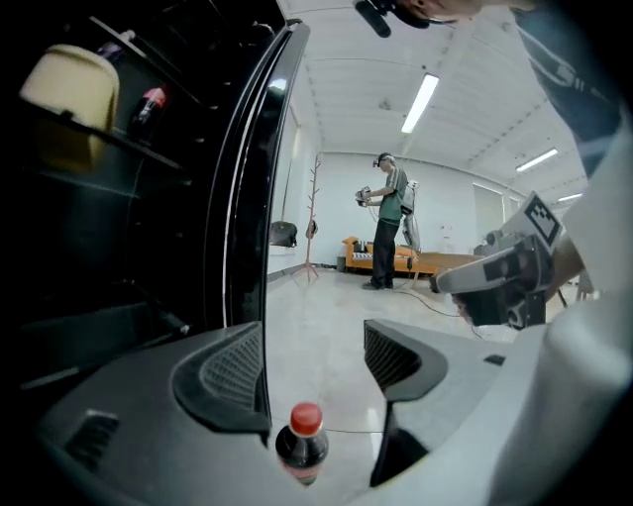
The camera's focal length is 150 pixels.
Between the spot at (387, 294) and the spot at (408, 131), the lens is nearest to the spot at (387, 294).
The spot at (327, 169) has a depth from the camera of 3.14 meters.
The real-world distance between the spot at (402, 241) and the spot at (387, 294) is approximately 2.04 meters.
The real-world distance between the spot at (330, 147) and the spot at (327, 169) is approximately 0.57 meters.
The camera is separated from the spot at (330, 147) by 3.01 meters.
Of the spot at (334, 190) and the spot at (268, 292), nearest the camera position is the spot at (268, 292).
